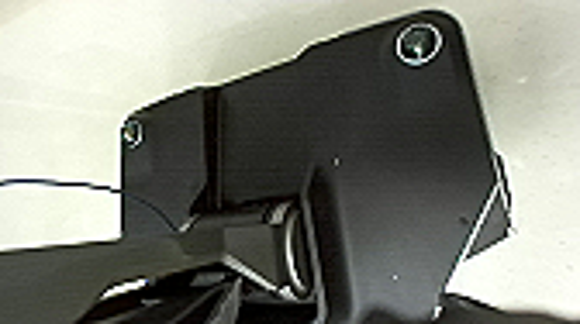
1. Please tell me whether the point at (502, 112) or the point at (426, 15) is farther from the camera.
the point at (502, 112)
2. Give the depth of the point at (381, 170) relative to the camera.
409 mm
3. which one closer to camera, the point at (208, 67) or the point at (157, 108)?
the point at (157, 108)
4. In terms of distance to the camera, which is greater: the point at (226, 246) or the point at (395, 287)?
the point at (395, 287)
5. Distance from the point at (395, 287) to the point at (157, 108)?
523 mm
